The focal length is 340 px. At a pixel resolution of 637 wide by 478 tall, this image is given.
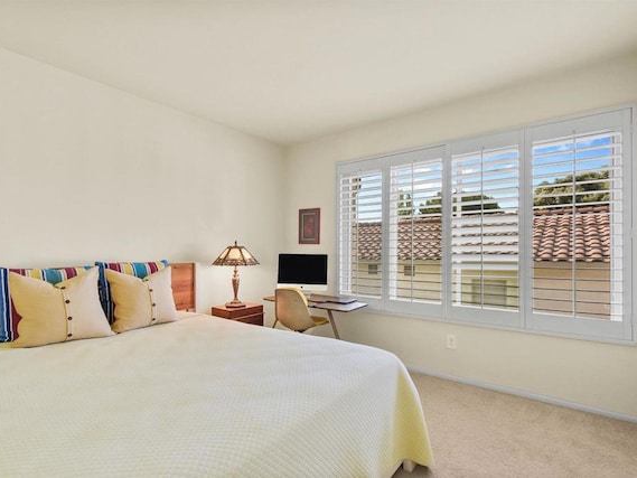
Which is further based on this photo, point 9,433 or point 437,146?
point 437,146

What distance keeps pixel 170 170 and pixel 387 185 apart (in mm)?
2106

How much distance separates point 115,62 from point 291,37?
4.29 ft

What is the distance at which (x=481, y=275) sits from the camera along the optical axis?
282 centimetres

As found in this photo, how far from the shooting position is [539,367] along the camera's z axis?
2559 millimetres

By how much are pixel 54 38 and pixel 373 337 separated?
3.46 metres

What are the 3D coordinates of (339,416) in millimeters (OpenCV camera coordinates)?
(86, 699, 1327)

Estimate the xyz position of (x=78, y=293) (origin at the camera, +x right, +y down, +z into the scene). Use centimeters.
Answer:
(-150, 34, 220)

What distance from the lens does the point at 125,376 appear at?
5.11ft

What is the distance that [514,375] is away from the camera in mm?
2670

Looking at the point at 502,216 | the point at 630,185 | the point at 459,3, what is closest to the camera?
the point at 459,3

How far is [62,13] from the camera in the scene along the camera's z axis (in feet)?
6.54

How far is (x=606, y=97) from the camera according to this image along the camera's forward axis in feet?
7.60

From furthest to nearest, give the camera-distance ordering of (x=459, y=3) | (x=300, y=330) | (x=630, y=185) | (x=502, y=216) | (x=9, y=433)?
(x=300, y=330) → (x=502, y=216) → (x=630, y=185) → (x=459, y=3) → (x=9, y=433)

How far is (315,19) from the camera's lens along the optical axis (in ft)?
6.45

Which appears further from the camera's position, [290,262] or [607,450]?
[290,262]

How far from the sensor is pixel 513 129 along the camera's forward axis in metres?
2.69

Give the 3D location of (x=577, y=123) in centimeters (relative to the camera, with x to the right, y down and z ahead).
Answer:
(190, -85, 241)

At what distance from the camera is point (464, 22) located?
1953mm

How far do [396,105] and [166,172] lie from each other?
2220mm

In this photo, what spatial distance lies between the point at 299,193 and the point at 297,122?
3.06 ft

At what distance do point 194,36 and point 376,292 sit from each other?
265cm

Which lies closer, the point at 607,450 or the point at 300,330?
the point at 607,450
